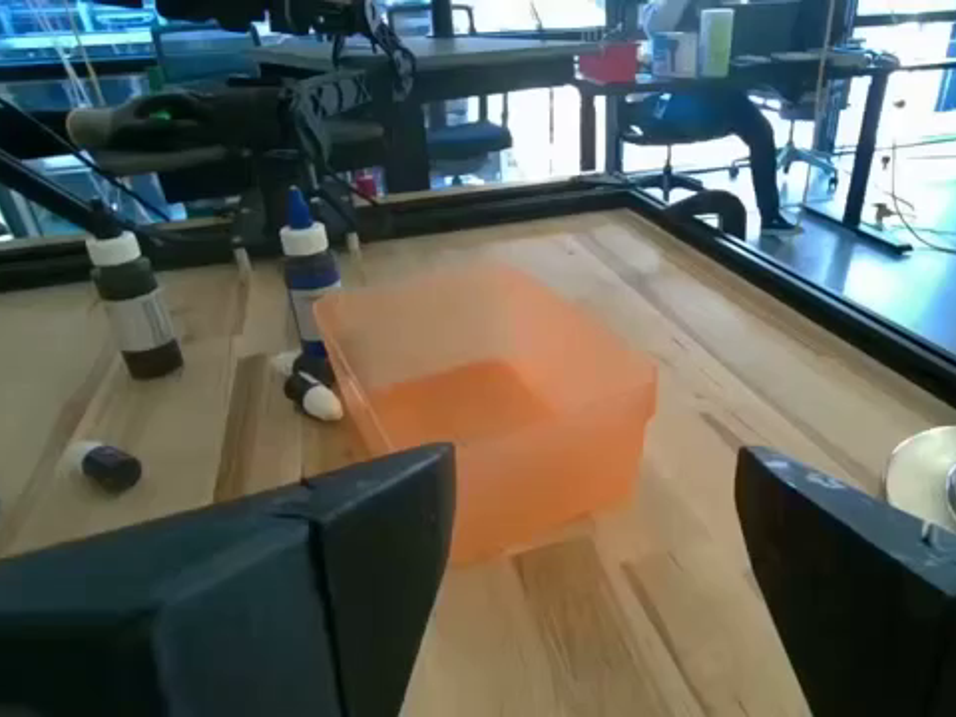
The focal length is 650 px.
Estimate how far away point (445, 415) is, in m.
0.38
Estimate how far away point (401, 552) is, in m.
0.08
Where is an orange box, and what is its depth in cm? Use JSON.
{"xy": [477, 365], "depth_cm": 41.8}
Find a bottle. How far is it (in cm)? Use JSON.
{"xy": [313, 277], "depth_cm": 40.3}
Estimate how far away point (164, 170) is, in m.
0.74
